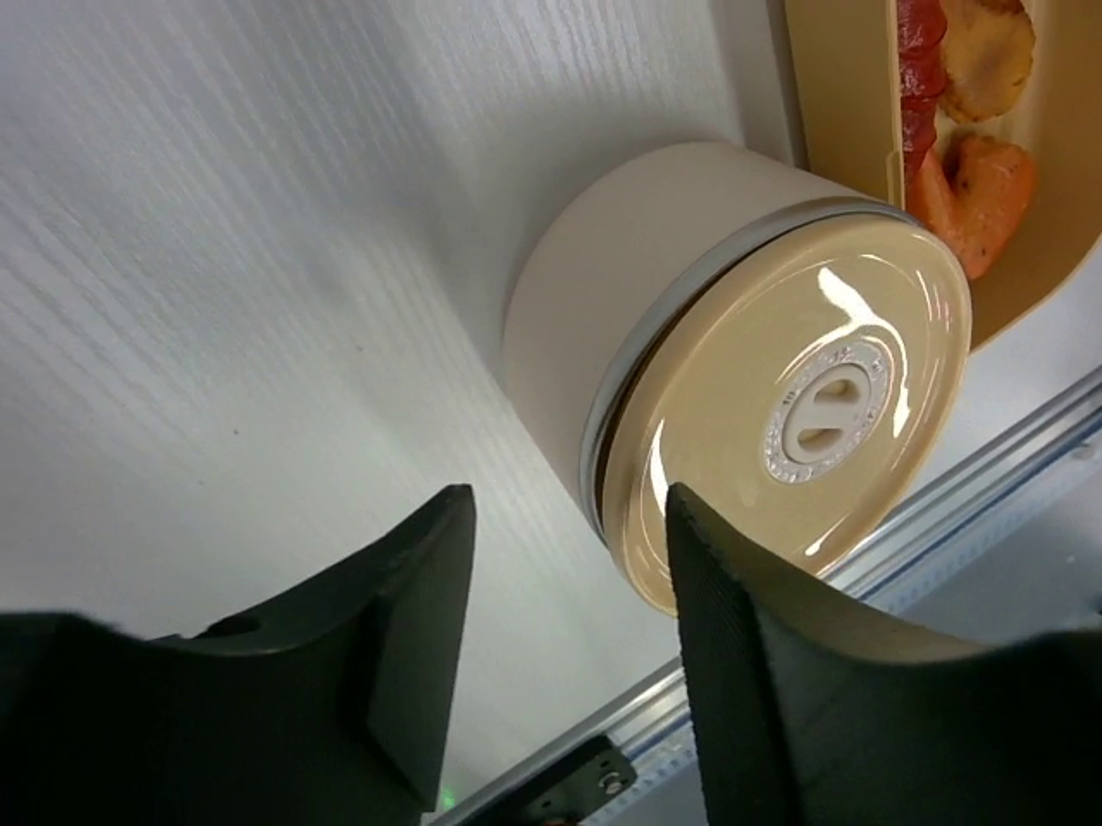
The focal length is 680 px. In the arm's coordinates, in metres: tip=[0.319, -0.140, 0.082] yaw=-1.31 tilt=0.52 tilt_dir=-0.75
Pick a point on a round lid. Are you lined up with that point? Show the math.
Round lid: at (794, 396)
Spot straight below the gripper: (464, 360)
Error right in the image ≈ 0.064 m
Error up in the image ≈ 0.009 m (measured in the arm's xy plane; from this camera angle, the point appears below the landing spot)
Image right, in the arm's axes = (cos(yaw), sin(yaw)) = (cos(-1.31), sin(-1.31)) = (0.258, -0.966)
Image up, in the arm's axes = (-sin(yaw), cos(yaw)) = (0.966, 0.258)
Move = error right × image right + error up × image up = 0.064 × (0.258, -0.966) + 0.009 × (0.966, 0.258) = (0.025, -0.060) m
Goal = tip + move = (0.319, -0.140) + (0.025, -0.060) = (0.344, -0.200) m
Length of the move = √(0.025² + (-0.060)²) = 0.065 m
Lined up (within 0.02 m)? 0.065 ≥ 0.02, so no
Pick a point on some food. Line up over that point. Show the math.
Food: at (989, 42)
Spot straight below the gripper: (464, 360)
Error right in the image ≈ 0.165 m
Error up in the image ≈ 0.078 m
Image right, in the arm's axes = (cos(yaw), sin(yaw)) = (cos(-1.31), sin(-1.31)) = (0.258, -0.966)
Image up, in the arm's axes = (-sin(yaw), cos(yaw)) = (0.966, 0.258)
Move = error right × image right + error up × image up = 0.165 × (0.258, -0.966) + 0.078 × (0.966, 0.258) = (0.118, -0.139) m
Goal = tip + move = (0.319, -0.140) + (0.118, -0.139) = (0.437, -0.279) m
Length of the move = √(0.118² + (-0.139)²) = 0.182 m
Lined up already (within 0.02 m)? 0.182 ≥ 0.02, so no
